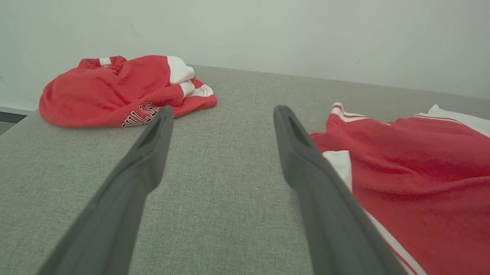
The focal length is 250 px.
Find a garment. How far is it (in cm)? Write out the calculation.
Position in the image: (113, 92)
Edge pixels: (42, 93), (211, 88)
Apparent size = √((211 − 42)² + (93 − 88)²) = 169 px
Physical size ≈ 23.6 cm
Depth = focal length × physical size / apparent size = 250 × 23.6 / 169 = 34.9 cm
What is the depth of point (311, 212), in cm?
7.3
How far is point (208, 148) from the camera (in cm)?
28.2
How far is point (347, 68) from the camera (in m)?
0.64
